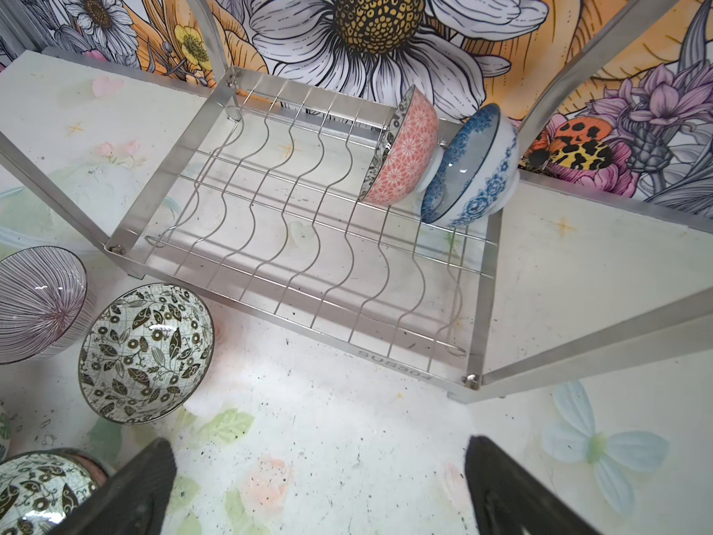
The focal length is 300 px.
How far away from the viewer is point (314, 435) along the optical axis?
28.0 cm

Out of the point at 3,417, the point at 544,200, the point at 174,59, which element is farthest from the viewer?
the point at 174,59

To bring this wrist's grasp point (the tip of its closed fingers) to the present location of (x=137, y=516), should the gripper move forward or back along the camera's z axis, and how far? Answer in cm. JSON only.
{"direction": "back", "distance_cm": 2.7}

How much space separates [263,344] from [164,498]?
24.0 cm

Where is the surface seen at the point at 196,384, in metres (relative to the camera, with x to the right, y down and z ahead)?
(-0.136, 0.094, 0.235)

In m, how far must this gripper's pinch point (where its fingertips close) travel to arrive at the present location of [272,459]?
0.219

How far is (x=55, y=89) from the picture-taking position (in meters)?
0.444

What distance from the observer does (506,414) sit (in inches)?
12.23

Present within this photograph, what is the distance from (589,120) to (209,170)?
485 millimetres

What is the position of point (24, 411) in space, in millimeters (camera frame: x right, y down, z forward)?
(-332, 134, 253)

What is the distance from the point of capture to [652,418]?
1.072ft

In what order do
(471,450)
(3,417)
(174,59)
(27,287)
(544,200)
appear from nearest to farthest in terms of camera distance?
1. (471,450)
2. (3,417)
3. (27,287)
4. (544,200)
5. (174,59)

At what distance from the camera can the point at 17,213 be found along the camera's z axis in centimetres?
34.5

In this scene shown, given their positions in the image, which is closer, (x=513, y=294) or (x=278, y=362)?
(x=278, y=362)

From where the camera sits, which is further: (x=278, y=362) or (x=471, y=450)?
(x=278, y=362)

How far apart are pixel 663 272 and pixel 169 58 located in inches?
29.70

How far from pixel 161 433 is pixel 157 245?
0.204 meters

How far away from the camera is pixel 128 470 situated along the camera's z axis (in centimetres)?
6.6

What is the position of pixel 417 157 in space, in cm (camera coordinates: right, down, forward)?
(5.5, -9.5, 29.2)

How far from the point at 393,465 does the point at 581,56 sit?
360mm

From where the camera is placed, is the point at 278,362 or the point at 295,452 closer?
the point at 295,452

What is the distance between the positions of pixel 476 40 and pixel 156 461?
1.468 feet

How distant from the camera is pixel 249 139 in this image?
0.433 metres

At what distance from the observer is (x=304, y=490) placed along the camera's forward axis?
259mm

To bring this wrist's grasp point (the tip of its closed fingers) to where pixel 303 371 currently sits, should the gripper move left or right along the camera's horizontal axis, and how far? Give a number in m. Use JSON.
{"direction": "left", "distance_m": 0.044}

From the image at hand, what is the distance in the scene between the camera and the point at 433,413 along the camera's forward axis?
303mm

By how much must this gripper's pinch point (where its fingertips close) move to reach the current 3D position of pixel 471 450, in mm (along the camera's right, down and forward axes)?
(46, -4, 1)
